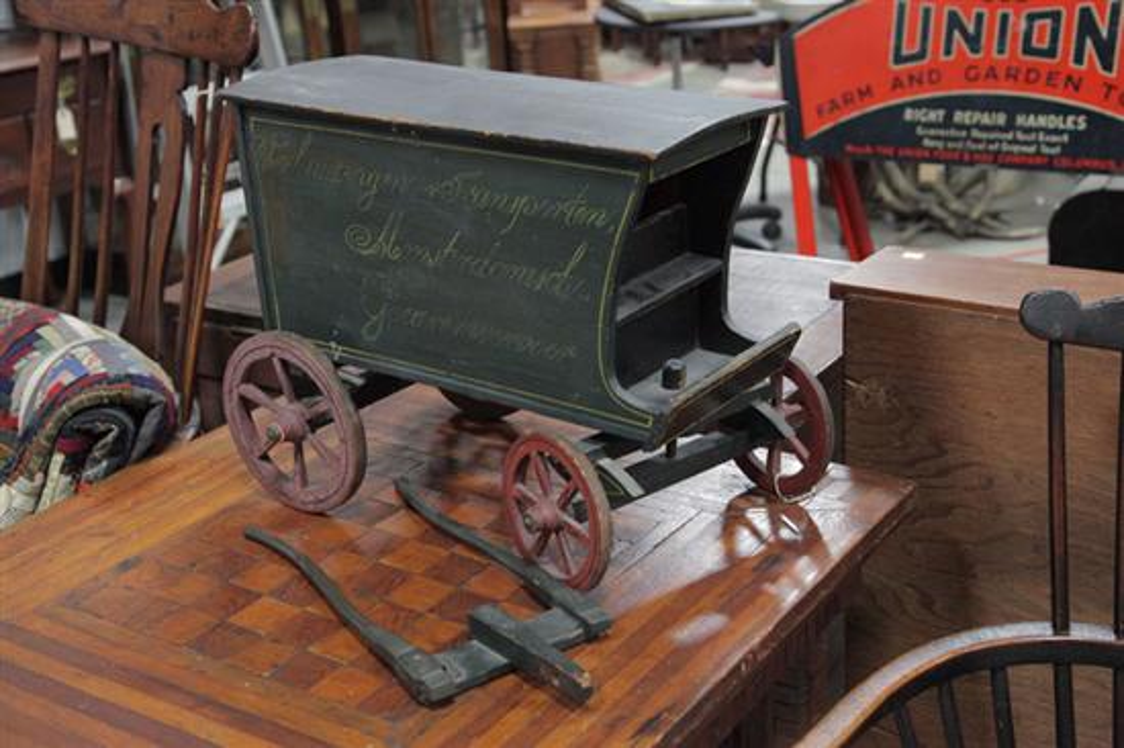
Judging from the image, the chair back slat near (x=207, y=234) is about 1.5 feet long.
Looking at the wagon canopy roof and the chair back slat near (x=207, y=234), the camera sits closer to the wagon canopy roof.
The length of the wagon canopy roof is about 2.1 feet.
